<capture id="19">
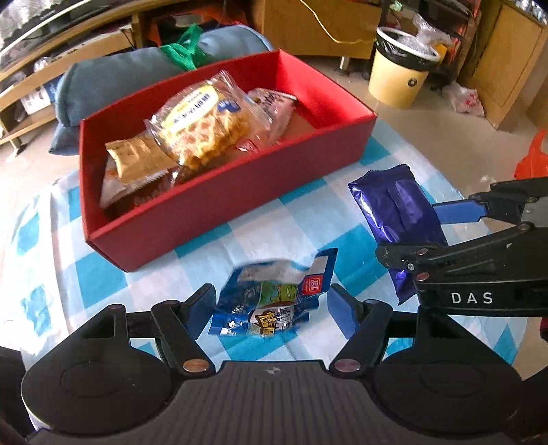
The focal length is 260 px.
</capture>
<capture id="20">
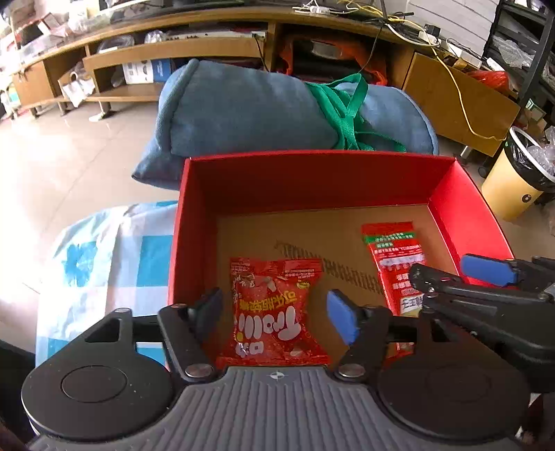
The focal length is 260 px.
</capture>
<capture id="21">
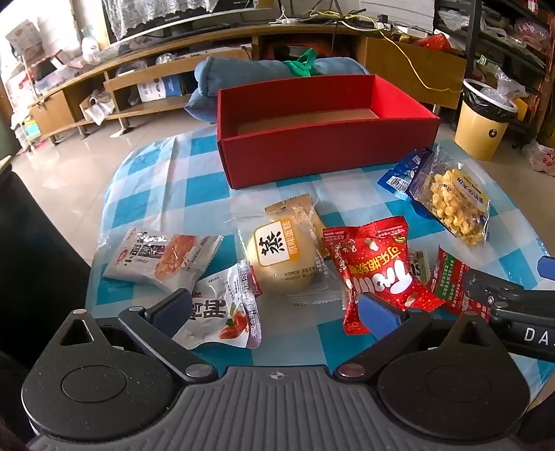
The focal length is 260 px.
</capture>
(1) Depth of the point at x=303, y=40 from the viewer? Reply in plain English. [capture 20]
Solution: The camera sees the point at x=303, y=40 at a depth of 61.2 centimetres.
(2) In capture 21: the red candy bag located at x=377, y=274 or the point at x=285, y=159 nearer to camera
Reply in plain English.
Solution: The nearer to the camera, of the red candy bag located at x=377, y=274 and the point at x=285, y=159, is the red candy bag located at x=377, y=274.
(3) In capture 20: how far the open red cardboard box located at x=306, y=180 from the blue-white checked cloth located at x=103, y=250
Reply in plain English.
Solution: The open red cardboard box located at x=306, y=180 and the blue-white checked cloth located at x=103, y=250 sit about 21.0 centimetres from each other.
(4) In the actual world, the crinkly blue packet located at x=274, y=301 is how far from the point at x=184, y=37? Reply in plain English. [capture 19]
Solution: From the crinkly blue packet located at x=274, y=301 to the point at x=184, y=37 it is 45.9 centimetres.
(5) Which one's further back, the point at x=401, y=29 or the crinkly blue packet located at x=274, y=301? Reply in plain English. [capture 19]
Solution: Out of the point at x=401, y=29 and the crinkly blue packet located at x=274, y=301, the one further from the camera is the point at x=401, y=29.
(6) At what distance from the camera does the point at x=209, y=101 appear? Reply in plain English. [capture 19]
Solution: By my estimate, the point at x=209, y=101 is 20.0 centimetres from the camera.
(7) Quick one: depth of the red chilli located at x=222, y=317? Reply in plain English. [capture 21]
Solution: By my estimate, the red chilli located at x=222, y=317 is 18.6 centimetres from the camera.
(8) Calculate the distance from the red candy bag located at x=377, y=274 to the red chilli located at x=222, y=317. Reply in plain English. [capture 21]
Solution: Measured point to point, the red candy bag located at x=377, y=274 and the red chilli located at x=222, y=317 are 12.1 centimetres apart.
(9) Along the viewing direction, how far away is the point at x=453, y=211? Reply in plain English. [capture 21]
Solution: Seen from the camera, the point at x=453, y=211 lies at a depth of 20.9 centimetres.
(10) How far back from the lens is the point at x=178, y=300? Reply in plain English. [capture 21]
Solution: The depth of the point at x=178, y=300 is 11.8 centimetres.
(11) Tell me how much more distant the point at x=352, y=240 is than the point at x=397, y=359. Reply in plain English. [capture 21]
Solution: The distance from the camera to the point at x=352, y=240 exceeds that to the point at x=397, y=359 by 14.2 centimetres.
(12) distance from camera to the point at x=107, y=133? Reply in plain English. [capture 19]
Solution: The camera is separated from the point at x=107, y=133 by 24.7 centimetres.
